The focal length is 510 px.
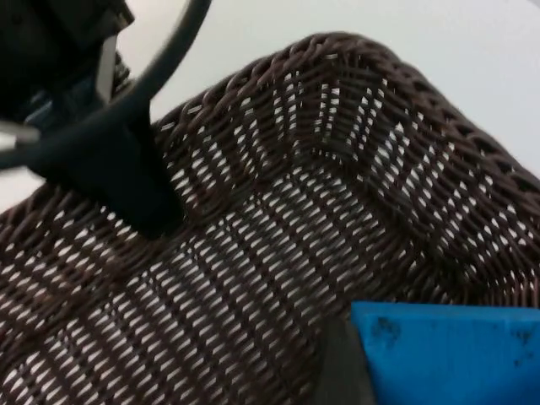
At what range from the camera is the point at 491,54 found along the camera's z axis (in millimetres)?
522

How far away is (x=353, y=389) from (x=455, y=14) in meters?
0.555

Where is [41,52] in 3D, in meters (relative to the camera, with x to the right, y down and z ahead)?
(-0.080, -0.058, 0.184)

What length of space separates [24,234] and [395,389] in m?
0.222

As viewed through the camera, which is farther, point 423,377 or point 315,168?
point 315,168

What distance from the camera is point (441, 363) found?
0.101 m

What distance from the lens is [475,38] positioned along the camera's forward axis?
20.97 inches

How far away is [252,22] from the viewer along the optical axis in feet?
1.786

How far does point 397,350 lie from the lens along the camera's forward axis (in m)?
0.103

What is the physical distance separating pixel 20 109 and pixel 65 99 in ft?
0.051

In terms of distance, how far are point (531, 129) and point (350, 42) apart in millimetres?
270

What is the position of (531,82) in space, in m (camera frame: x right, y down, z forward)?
(0.255, -0.131, 0.504)

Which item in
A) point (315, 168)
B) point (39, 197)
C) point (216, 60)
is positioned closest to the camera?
point (39, 197)

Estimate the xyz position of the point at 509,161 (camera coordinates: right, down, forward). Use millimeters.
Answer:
(117, -27, 253)

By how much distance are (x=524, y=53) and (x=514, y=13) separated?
6.0 cm

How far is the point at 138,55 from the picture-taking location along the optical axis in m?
0.523

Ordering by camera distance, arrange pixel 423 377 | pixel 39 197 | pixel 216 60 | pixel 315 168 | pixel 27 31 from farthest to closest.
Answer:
pixel 216 60 → pixel 315 168 → pixel 39 197 → pixel 27 31 → pixel 423 377

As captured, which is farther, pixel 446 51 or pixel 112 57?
pixel 446 51

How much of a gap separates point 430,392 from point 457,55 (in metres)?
0.491

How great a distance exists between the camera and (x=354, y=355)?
3.79 inches

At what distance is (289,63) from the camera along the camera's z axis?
0.286m

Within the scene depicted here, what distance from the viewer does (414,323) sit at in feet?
0.338
